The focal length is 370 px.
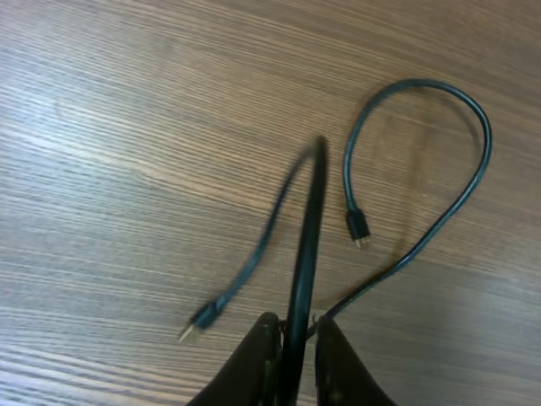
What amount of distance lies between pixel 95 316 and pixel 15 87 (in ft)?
0.509

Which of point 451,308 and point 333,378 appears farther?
point 451,308

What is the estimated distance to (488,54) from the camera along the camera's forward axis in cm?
29.3

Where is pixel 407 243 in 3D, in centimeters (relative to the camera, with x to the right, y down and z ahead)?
(10.9, 3.2, 28.1)

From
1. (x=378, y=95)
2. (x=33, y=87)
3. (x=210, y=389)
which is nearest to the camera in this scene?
(x=210, y=389)

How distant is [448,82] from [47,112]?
0.964ft

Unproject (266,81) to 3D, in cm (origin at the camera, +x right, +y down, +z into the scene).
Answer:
(-0.2, -8.8, 26.7)

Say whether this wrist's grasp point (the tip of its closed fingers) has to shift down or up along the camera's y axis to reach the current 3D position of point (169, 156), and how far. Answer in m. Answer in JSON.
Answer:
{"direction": "up", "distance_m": 0.066}

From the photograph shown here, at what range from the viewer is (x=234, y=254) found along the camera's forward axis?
0.262 metres

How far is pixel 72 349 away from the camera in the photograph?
248mm

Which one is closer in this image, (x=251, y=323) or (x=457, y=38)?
(x=251, y=323)

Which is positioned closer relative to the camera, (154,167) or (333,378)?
(333,378)

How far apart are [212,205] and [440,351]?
215 millimetres

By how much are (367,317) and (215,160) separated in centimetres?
16.4

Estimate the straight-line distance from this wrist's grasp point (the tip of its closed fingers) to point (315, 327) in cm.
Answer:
18.3

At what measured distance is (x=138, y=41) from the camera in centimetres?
25.5

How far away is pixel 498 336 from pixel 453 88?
211 mm

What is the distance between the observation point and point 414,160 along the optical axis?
0.282 meters

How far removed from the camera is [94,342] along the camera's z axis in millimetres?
249

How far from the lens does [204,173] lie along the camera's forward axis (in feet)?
0.853

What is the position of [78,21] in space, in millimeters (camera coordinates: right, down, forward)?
(-126, -119, 250)

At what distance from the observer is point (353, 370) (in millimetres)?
63

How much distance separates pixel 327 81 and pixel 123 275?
0.655 ft

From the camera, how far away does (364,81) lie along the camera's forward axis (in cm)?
27.7

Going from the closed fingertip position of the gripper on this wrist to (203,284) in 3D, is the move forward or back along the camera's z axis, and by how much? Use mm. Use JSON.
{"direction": "forward", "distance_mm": 164}

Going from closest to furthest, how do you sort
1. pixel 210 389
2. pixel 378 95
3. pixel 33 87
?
pixel 210 389 < pixel 33 87 < pixel 378 95

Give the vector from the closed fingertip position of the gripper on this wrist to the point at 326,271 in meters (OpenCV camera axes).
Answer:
(0.035, 0.017, 0.176)
